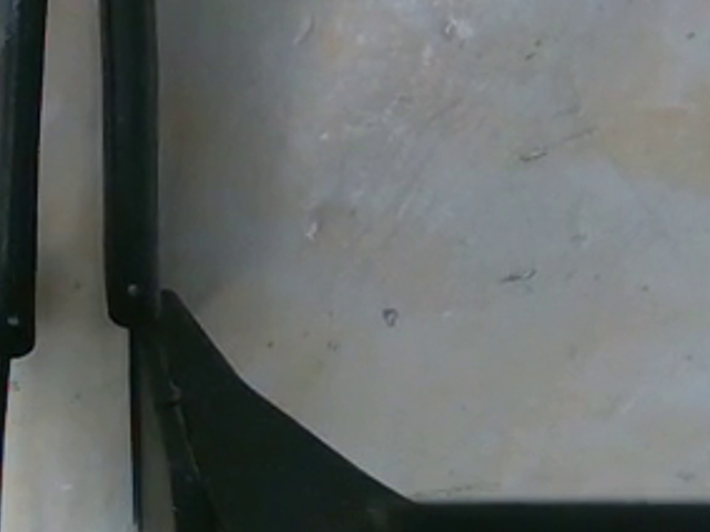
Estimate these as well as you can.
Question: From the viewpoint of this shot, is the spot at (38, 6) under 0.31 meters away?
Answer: Yes.

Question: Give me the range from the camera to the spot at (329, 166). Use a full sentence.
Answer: The image puts the spot at (329, 166) at a depth of 0.146 meters.

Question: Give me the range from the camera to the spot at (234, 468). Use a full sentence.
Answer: The distance from the camera to the spot at (234, 468) comes out to 0.087 meters.

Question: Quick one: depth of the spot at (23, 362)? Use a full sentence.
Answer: The distance from the camera to the spot at (23, 362) is 0.151 meters.

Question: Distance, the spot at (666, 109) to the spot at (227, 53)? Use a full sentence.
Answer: The estimated distance from the spot at (227, 53) to the spot at (666, 109) is 0.057 meters.

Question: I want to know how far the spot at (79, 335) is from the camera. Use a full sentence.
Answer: The spot at (79, 335) appears at a camera distance of 0.150 meters.

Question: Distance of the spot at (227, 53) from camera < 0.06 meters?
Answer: No.

